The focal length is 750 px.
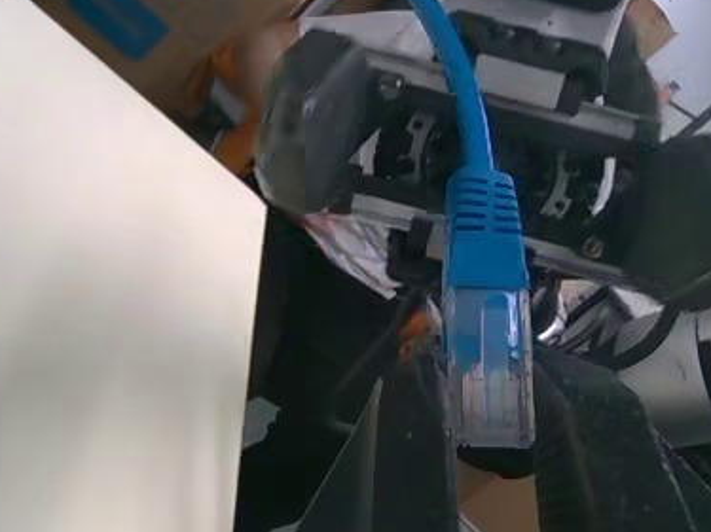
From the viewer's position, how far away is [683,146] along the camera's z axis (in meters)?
0.145

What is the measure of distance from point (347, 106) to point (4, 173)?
0.358 m

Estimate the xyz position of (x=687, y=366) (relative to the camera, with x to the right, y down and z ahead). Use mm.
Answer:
(138, 42, 298)

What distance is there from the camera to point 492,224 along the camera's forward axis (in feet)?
0.360

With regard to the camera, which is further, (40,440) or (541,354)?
(40,440)

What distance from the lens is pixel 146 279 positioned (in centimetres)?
47.9

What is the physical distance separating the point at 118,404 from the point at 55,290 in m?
0.073

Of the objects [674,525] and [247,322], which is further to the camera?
[247,322]

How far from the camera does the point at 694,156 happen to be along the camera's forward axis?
0.141 metres

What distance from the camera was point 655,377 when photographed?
0.991 ft

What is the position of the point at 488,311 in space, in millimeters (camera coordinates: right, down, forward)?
(18, 6, 100)

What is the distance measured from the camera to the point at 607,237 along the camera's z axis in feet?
0.531

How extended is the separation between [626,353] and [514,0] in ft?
0.590

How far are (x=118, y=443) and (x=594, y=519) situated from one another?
1.084 feet

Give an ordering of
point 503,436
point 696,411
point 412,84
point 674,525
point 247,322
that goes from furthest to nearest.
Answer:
1. point 247,322
2. point 696,411
3. point 412,84
4. point 503,436
5. point 674,525

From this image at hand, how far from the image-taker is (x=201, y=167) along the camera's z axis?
26.43 inches

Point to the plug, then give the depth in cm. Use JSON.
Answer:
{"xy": [488, 362], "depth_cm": 9.5}

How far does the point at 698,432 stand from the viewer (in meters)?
0.300
